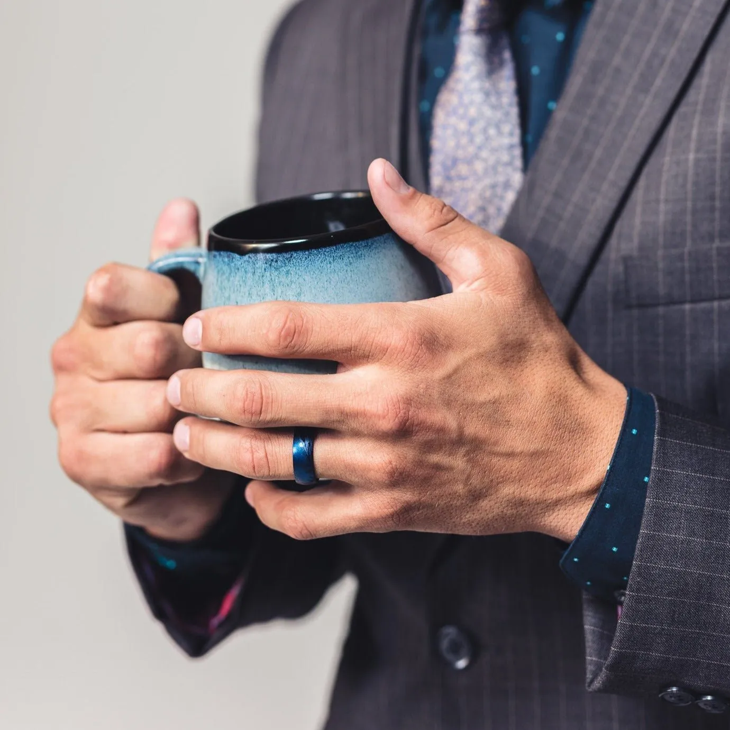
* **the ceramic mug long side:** 105mm
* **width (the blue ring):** 9mm
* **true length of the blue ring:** 22mm
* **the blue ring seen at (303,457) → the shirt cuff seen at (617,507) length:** 132mm
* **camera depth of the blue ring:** 429mm
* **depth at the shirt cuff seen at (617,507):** 459mm
